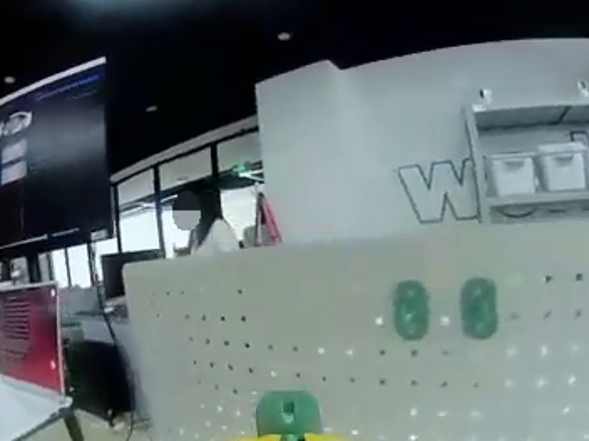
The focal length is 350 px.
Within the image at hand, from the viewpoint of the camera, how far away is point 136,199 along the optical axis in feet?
16.401

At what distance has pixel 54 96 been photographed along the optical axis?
546 millimetres

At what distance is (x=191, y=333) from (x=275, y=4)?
235.0cm

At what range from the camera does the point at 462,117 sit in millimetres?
2407

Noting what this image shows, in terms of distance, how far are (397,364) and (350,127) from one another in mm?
2685

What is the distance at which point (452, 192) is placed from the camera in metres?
2.457

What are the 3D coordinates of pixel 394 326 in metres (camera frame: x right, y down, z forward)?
(0.076, 0.078, 0.250)

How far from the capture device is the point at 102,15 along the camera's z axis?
179.8 centimetres

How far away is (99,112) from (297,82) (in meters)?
2.590

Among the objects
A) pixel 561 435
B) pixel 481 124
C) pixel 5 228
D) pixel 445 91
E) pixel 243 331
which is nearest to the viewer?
pixel 561 435

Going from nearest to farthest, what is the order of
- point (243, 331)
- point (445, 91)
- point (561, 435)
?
1. point (561, 435)
2. point (243, 331)
3. point (445, 91)

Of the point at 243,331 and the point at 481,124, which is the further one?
the point at 481,124

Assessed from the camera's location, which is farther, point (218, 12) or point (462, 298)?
point (218, 12)

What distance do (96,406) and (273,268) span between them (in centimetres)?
270.2

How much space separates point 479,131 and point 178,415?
2.534 m

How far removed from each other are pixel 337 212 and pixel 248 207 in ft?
4.898

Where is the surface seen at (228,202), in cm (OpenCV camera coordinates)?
(-77.2, -21.5, 412.2)

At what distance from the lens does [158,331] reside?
381 millimetres

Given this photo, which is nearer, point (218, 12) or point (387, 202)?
point (218, 12)

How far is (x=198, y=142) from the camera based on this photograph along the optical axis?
4.316 meters

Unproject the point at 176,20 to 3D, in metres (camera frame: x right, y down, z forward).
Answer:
(-0.790, -1.417, 2.079)

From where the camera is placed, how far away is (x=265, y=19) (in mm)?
2233

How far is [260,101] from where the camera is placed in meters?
3.039
